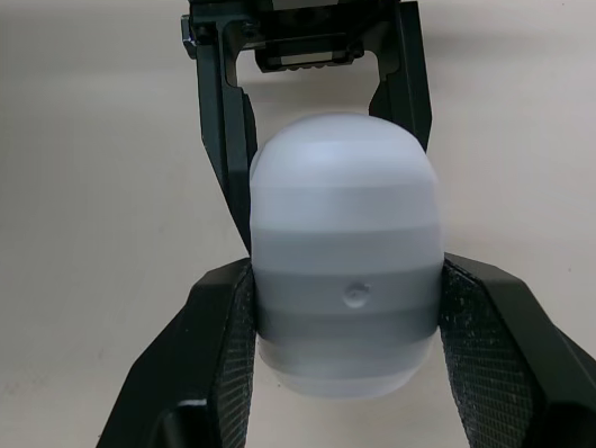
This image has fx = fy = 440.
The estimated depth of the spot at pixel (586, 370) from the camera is 6.0 cm.
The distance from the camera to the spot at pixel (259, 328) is 9.4 cm.
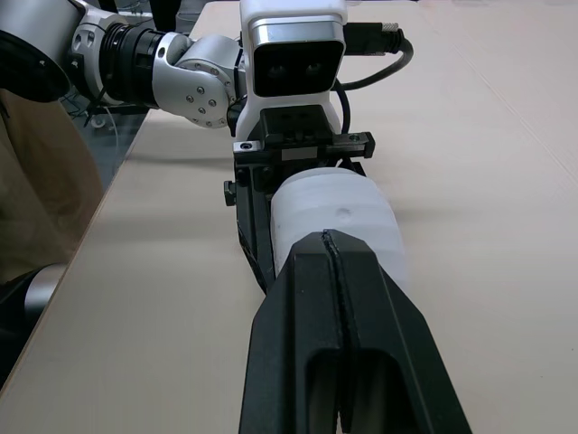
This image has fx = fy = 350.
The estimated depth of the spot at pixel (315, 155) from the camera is 18.4 cm.
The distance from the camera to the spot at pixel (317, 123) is 18.5 cm.
